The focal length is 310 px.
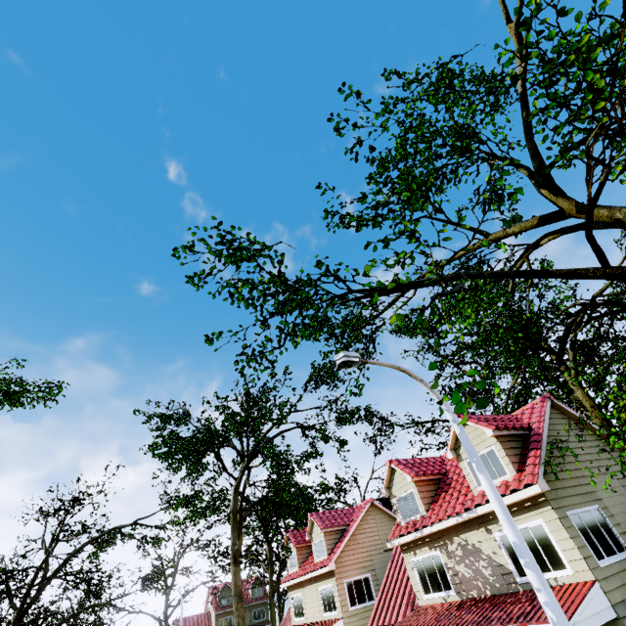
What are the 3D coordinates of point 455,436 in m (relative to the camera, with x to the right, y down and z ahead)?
(5.97, 5.19, 13.12)

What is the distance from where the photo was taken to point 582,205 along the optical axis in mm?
9430

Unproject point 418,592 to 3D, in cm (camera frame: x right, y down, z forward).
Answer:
(462, 1226, 1374)

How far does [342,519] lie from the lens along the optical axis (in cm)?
2231

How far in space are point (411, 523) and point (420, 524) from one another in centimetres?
88

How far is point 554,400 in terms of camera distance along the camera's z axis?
13.8 metres

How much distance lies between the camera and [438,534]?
43.4ft

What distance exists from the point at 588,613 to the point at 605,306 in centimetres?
799

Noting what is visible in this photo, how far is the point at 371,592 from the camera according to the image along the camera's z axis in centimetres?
1948

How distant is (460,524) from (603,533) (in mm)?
4420

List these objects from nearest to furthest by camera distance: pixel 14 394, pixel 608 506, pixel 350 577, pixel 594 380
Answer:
1. pixel 608 506
2. pixel 350 577
3. pixel 14 394
4. pixel 594 380

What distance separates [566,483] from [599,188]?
9825 millimetres

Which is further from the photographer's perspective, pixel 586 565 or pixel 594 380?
pixel 594 380

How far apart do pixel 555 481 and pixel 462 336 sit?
6523 mm

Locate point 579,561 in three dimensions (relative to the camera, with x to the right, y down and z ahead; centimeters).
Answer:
(769, 718, 903)

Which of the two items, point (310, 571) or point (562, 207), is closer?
point (562, 207)

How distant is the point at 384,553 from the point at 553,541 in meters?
15.2

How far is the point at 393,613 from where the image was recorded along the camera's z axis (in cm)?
1559

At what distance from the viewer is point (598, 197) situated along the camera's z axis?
7.09m

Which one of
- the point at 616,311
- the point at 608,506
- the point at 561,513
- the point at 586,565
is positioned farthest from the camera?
the point at 608,506

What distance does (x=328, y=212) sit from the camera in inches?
501

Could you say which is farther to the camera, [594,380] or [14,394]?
[594,380]

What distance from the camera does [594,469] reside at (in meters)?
12.0
